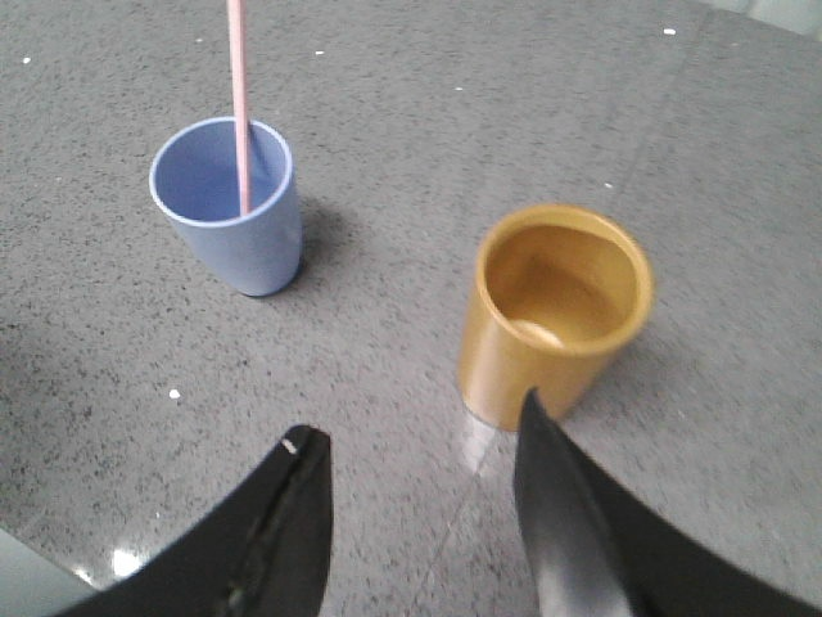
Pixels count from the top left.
[request] How far from the camera would you say the blue cup seen at (252, 251) is? [centimetres]
[reply] Its depth is about 36.9 cm.
[request] distance left right from fingers to the blue cup seen at (252, 251)? [centimetres]
[reply] Something like 9.5 cm to the left.
